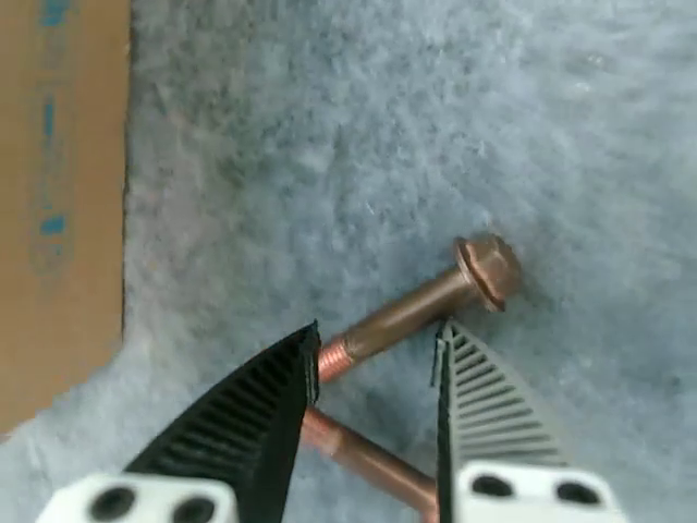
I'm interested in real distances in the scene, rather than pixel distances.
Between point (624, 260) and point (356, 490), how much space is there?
0.100 meters

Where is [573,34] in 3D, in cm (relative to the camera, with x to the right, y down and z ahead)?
(4.8, -4.9, 10.5)

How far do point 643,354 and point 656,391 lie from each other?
11mm

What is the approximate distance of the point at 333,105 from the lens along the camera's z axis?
0.392ft

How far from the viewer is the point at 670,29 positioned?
101mm

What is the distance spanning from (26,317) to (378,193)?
86mm

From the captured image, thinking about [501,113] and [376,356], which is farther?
[376,356]

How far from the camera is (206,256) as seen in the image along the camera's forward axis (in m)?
0.139

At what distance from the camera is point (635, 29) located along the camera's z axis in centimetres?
10.3

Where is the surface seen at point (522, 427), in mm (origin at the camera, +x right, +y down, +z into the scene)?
(31, 30, 88)

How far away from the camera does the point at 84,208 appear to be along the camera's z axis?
0.398 ft

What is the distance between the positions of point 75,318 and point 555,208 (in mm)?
123

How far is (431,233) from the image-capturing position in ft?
0.406

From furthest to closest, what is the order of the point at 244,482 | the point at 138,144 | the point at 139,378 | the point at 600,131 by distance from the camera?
the point at 139,378 > the point at 138,144 > the point at 600,131 > the point at 244,482

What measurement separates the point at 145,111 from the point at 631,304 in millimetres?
132

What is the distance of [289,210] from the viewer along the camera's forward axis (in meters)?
0.130

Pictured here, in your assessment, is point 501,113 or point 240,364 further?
point 240,364

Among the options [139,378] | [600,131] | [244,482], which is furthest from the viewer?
[139,378]

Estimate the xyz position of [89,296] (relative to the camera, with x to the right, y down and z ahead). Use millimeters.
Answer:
(-68, 9, 131)

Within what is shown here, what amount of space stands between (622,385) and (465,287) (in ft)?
0.159

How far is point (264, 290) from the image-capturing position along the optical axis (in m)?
0.138

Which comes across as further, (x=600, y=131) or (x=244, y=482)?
(x=600, y=131)

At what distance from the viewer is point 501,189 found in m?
0.117
